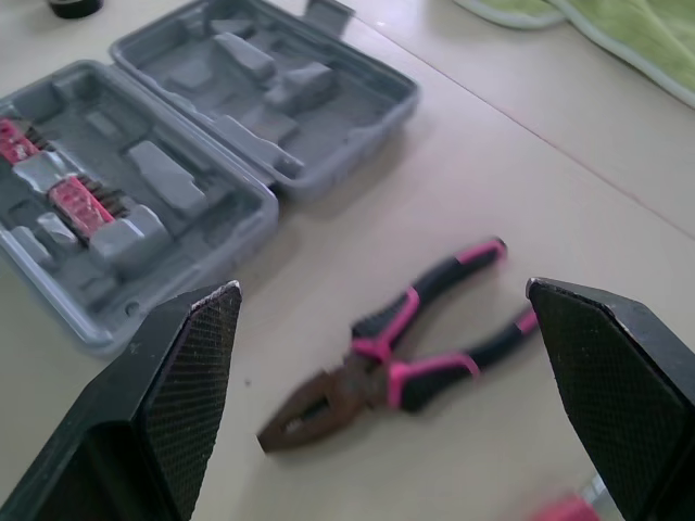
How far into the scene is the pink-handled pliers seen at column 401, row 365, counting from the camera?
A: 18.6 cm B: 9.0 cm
A
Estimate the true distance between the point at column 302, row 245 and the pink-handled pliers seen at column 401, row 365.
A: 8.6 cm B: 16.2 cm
A
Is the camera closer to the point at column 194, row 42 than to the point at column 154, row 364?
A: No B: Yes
A
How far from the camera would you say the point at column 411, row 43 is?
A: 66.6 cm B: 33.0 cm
B
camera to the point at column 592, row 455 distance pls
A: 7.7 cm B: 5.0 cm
A
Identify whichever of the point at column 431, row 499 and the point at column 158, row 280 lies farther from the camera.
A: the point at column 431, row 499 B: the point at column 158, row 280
B
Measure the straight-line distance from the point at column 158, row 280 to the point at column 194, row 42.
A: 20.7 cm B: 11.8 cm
A
